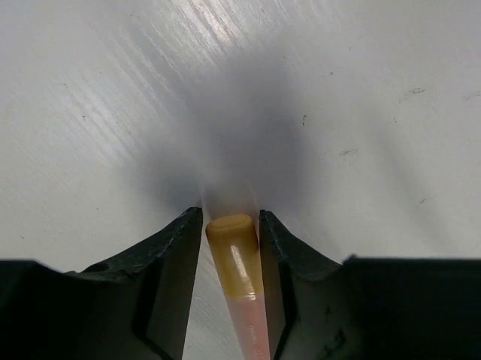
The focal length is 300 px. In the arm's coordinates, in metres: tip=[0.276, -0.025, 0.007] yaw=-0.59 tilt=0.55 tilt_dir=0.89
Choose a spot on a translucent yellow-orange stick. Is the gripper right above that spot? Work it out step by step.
Translucent yellow-orange stick: pixel (231, 234)
Where the gripper would land: (228, 215)
Offset right in the picture: about 0.001 m
Offset up in the picture: about 0.001 m
Picture right, in the arm's axes = (cos(yaw), sin(yaw)) = (cos(-0.59), sin(-0.59)) = (0.831, -0.556)
Picture up, in the arm's axes = (-sin(yaw), cos(yaw)) = (0.556, 0.831)
Move = offset right * picture right + offset up * picture up = 0.001 * (0.831, -0.556) + 0.001 * (0.556, 0.831) = (0.001, 0.000) m
Goal = tip + move = (0.276, -0.025) + (0.001, 0.000) = (0.277, -0.025) m
Length of the move = sqrt(0.001^2 + 0.000^2) = 0.001 m
Lined up (within 0.02 m)? 0.001 < 0.02, so yes
